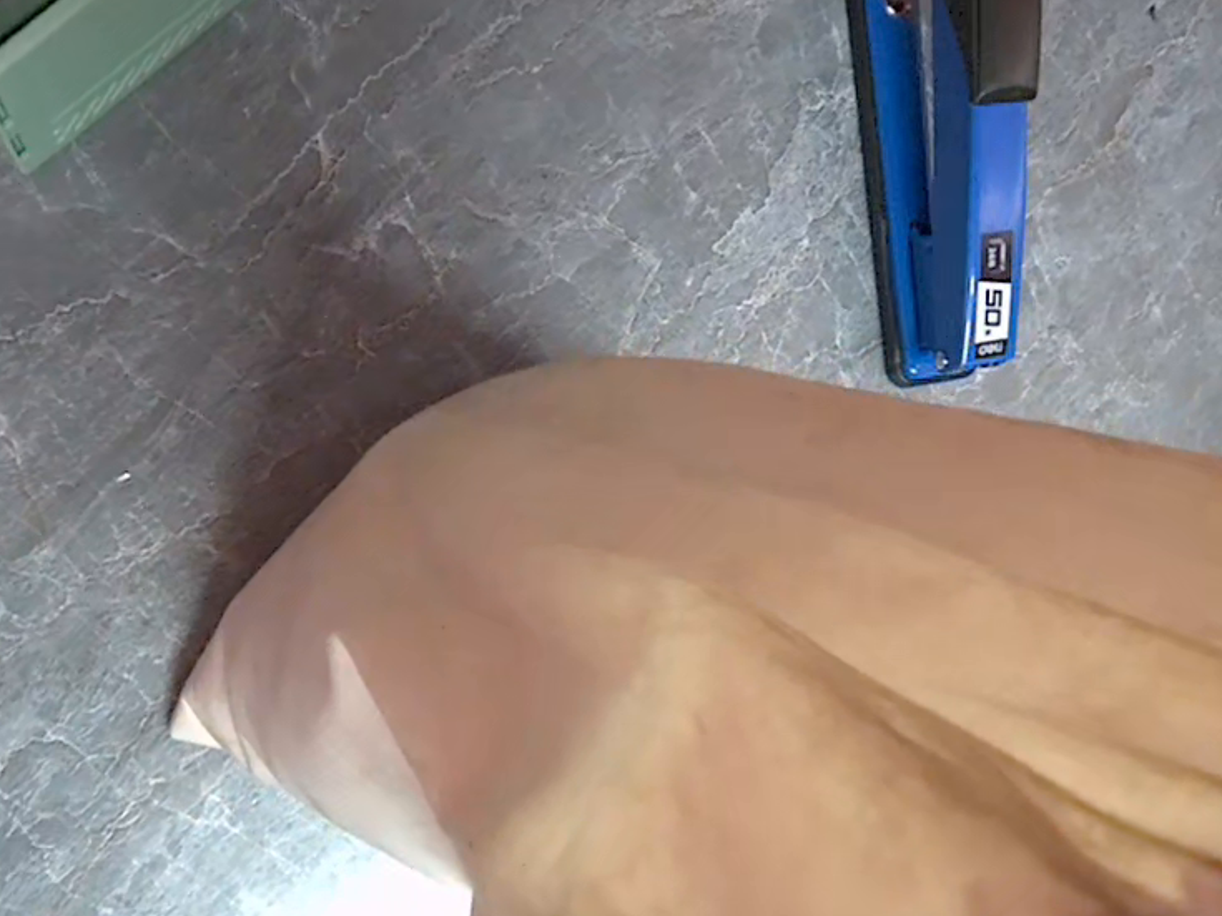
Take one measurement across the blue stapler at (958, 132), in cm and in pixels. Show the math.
True size ≈ 5.5 cm
Edge pixels: (862, 135), (1027, 131)
Size in pixels = √((1027 - 862)² + (135 - 131)²) = 165 px
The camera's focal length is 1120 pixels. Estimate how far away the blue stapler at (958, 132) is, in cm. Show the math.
Depth = focal length · true size / size in pixels = 1120 · 5.5 / 165 = 37.3 cm
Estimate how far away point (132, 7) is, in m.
0.273
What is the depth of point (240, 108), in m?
0.344
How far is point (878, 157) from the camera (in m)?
0.405
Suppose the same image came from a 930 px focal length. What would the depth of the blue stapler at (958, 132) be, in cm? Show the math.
Depth = focal length · true size / size in pixels = 930 · 5.5 / 165 = 31.0 cm
